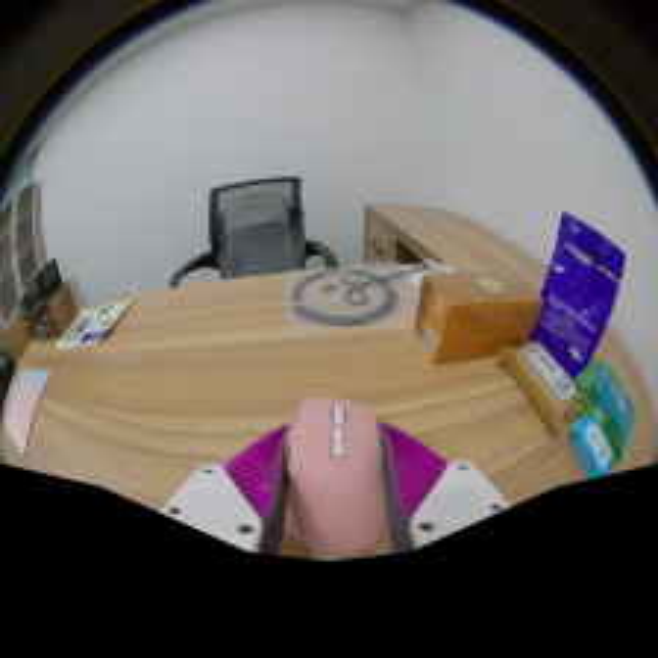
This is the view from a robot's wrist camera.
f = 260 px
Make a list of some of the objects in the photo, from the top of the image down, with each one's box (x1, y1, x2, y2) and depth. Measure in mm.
black office chair: [170, 176, 338, 288], 915 mm
wooden cabinet: [364, 206, 435, 264], 919 mm
transparent plastic sheet: [285, 261, 432, 332], 374 mm
orange cardboard box: [414, 273, 543, 364], 225 mm

